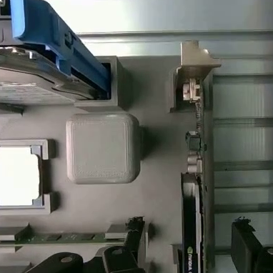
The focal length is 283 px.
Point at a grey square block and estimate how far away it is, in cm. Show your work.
Position in the image: (103, 147)
Opposite edges: (67, 149), (140, 147)
Size in pixels = sqrt((140 - 67)^2 + (149 - 147)^2) = 73 px
Physical size ≈ 3.0 cm
Distance = focal length * physical size / size in pixels = 283 * 3.0 / 73 = 11.6 cm
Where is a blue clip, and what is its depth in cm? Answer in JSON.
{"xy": [52, 35], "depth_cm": 10.7}
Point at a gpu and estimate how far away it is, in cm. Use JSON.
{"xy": [193, 207], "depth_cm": 17.9}
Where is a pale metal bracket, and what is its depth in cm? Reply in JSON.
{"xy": [194, 68], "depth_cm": 13.8}
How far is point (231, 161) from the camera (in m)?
0.259
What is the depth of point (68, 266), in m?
0.092
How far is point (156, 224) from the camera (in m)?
0.256
